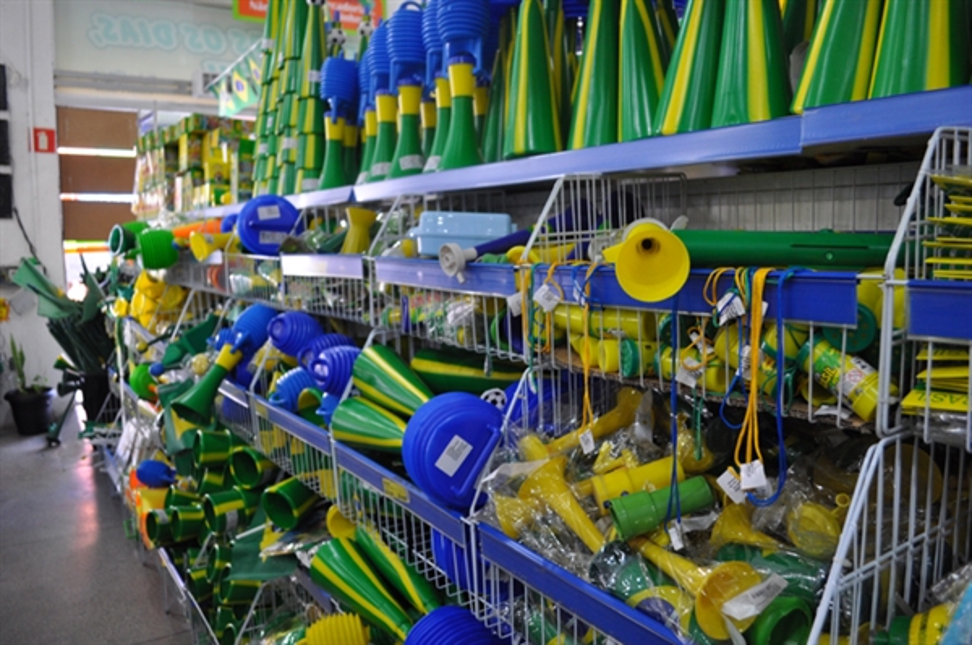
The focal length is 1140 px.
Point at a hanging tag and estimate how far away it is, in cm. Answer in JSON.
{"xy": [755, 598], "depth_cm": 146.4}
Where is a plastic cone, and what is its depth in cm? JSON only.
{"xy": [460, 117], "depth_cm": 257.5}
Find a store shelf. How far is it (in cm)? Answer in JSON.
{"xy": [608, 159], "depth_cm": 198.7}
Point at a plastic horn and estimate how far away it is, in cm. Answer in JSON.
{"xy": [784, 248], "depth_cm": 154.5}
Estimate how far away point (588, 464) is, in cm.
192.1
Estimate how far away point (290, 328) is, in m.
3.10
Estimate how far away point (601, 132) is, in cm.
207.1
